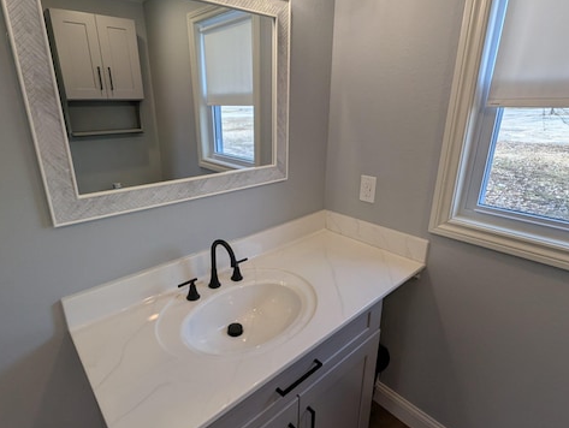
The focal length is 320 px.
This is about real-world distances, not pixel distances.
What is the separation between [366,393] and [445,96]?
1215 millimetres

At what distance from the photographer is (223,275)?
48.9 inches

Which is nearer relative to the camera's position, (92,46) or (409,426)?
(92,46)

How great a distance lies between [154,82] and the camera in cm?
99

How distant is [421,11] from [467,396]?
1535 millimetres

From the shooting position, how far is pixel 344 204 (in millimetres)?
1608

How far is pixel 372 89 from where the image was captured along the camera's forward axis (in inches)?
53.8

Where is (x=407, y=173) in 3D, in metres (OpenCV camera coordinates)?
(0.50, -0.17, 1.35)

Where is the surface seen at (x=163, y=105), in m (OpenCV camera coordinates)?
(-0.41, -0.36, 1.03)

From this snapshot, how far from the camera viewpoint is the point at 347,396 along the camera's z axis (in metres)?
1.22

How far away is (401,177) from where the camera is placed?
1.37 meters

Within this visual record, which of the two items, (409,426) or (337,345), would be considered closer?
(337,345)

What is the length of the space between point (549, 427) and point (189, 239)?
4.79 feet

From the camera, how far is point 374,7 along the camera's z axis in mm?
1288

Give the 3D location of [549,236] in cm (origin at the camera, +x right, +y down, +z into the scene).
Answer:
(88, 7, 112)

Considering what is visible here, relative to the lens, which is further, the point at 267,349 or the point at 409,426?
the point at 409,426

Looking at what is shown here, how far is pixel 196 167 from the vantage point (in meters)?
1.14

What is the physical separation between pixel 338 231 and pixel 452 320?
619mm

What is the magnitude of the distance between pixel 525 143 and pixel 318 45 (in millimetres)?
877

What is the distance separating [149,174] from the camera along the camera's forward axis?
1.01 meters

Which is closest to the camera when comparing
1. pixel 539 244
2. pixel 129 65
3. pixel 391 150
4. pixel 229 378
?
pixel 229 378

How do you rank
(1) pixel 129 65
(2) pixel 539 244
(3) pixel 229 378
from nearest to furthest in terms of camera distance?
1. (3) pixel 229 378
2. (1) pixel 129 65
3. (2) pixel 539 244

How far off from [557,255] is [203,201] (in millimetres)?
1185
